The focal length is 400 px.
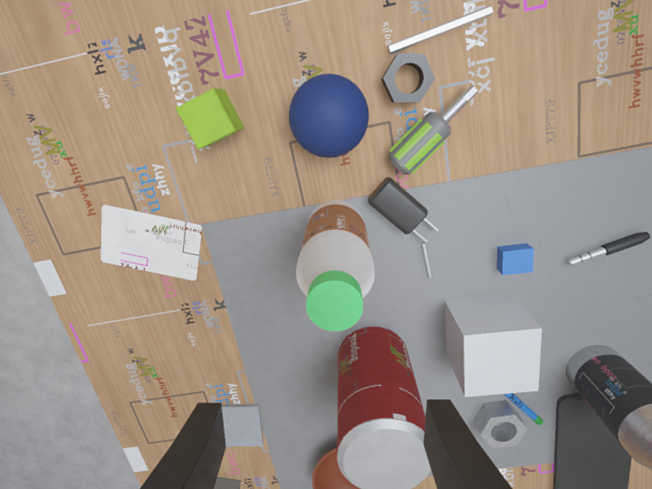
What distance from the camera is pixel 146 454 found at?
17.02 inches

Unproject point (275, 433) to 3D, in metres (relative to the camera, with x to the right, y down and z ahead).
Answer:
(-0.053, 0.198, 0.415)

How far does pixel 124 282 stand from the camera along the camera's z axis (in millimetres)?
363

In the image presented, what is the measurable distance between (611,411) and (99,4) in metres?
0.499

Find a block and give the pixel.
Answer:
(210, 118)

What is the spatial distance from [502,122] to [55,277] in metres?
0.407

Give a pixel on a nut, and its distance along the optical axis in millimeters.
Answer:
[421,70], 282 millimeters

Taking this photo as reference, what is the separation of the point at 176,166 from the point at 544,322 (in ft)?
1.156

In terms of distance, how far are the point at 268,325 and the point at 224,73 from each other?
0.718ft

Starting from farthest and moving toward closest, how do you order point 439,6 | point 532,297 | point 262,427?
point 262,427, point 532,297, point 439,6

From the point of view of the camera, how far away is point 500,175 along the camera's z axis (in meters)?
0.318

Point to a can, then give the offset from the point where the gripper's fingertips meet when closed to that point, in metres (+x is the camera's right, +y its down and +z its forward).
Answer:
(378, 412), offset (0.036, 0.058, 0.146)

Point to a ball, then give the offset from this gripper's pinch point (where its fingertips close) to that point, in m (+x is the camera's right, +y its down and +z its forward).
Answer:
[329, 115], offset (0.002, -0.136, 0.137)

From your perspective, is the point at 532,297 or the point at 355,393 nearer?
the point at 355,393

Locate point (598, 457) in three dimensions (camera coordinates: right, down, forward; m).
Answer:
(0.277, 0.217, 0.403)

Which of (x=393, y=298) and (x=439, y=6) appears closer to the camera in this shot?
(x=439, y=6)

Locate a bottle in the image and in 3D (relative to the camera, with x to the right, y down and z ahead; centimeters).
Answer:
[335,265], at (0.5, 1.2, 22.1)

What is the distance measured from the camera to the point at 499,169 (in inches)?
12.53

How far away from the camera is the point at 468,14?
27.8 cm

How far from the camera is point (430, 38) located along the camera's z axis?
28.4 cm

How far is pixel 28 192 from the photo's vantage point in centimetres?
33.6

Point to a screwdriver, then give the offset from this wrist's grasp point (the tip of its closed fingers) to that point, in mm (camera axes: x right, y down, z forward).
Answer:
(426, 136), offset (74, -132, 172)

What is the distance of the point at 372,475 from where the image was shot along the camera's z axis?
0.268 m
